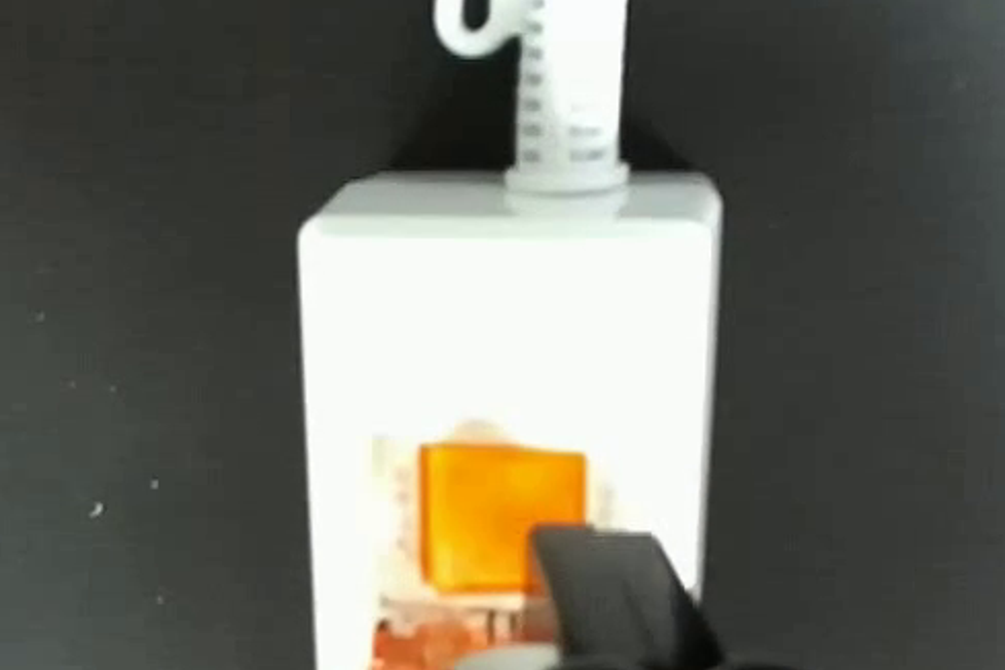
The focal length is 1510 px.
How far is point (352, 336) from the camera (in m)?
0.19
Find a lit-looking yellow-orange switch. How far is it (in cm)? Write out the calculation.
Location: (492, 490)
Endpoints: (420, 517), (584, 517)
Apparent span = 584 − 420 = 164 px
Physical span ≈ 2.0 cm
Depth = focal length × physical span / apparent span = 1510 × 2.0 / 164 = 18.4 cm
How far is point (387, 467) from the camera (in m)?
0.19
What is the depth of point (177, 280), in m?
0.23
